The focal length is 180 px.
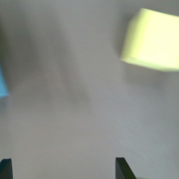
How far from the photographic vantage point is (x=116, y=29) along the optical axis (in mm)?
277

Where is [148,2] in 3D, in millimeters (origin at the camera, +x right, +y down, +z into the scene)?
(89, -131, 276)

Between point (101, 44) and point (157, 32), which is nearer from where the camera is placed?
point (157, 32)

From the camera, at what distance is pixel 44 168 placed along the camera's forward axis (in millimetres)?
296

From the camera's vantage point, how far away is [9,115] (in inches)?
11.25

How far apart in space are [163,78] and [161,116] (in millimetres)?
63

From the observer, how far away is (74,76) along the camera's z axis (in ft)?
0.928

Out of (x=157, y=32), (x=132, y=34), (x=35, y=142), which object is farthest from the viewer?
(x=35, y=142)

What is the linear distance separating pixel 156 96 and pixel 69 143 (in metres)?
0.163

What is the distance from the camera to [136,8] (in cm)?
27.5

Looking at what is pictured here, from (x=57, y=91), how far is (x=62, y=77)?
2.4 cm

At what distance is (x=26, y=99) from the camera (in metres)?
0.284

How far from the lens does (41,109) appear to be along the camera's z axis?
28.7 cm

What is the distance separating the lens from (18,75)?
11.01 inches

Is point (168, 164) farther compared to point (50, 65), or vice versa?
point (168, 164)

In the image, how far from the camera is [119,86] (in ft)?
0.946

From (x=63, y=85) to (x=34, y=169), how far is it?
157 millimetres

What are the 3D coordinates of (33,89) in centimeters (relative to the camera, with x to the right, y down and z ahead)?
(-9.2, 0.1, 28.3)

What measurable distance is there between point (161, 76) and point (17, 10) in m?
0.252

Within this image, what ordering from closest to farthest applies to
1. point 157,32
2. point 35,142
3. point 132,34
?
point 157,32
point 132,34
point 35,142

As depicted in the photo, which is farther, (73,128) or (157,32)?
(73,128)

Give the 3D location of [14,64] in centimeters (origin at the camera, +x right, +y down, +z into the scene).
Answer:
(-12.2, -4.1, 27.8)

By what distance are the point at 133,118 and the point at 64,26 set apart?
7.31 inches
